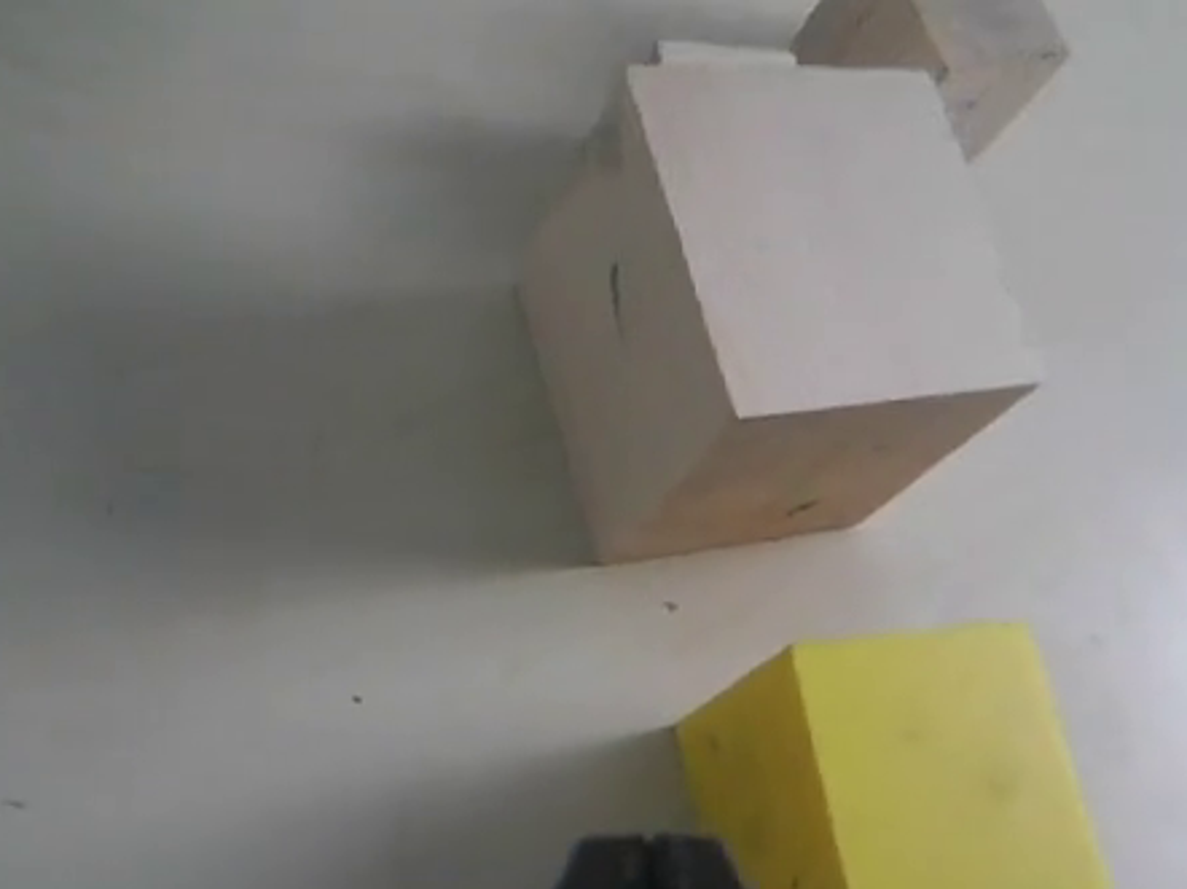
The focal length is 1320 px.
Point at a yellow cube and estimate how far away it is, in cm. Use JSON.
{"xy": [887, 790], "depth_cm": 25.7}
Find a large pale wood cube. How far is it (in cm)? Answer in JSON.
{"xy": [774, 320], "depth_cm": 26.4}
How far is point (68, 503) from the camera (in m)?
0.280
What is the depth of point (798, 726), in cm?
25.9
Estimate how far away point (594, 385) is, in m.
0.308
